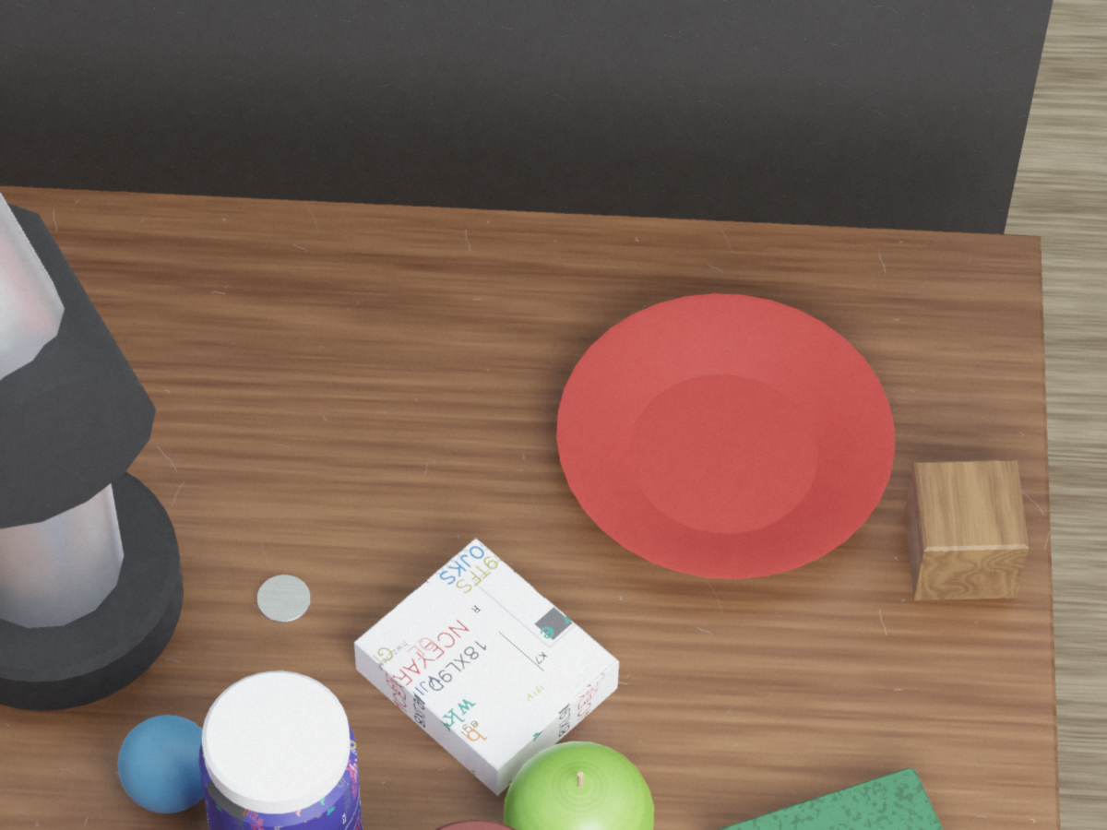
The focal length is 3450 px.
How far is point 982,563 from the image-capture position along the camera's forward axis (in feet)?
5.096

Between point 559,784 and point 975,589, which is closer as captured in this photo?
point 559,784

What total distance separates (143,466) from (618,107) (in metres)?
0.390

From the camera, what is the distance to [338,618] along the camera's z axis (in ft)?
5.157

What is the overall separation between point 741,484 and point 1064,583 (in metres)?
0.779

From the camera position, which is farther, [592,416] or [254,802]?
[592,416]

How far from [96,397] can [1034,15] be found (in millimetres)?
628

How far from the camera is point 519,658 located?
1.532 meters

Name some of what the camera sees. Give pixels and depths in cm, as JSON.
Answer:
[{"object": "jar", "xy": [279, 757], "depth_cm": 139.3}, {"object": "block", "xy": [966, 529], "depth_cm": 154.7}]

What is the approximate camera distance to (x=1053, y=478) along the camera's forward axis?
2.384 meters

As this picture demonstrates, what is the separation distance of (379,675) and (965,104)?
516 mm

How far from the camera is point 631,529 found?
5.185ft

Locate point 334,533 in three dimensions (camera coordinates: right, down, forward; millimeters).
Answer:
(-101, 55, 1596)

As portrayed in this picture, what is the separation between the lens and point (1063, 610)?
2.328m

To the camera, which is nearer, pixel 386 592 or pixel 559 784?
pixel 559 784

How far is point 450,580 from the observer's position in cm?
155.3

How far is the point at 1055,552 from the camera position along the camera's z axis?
235.2 cm

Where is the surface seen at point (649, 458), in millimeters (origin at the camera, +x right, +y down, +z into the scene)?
(45, 21, 1616)
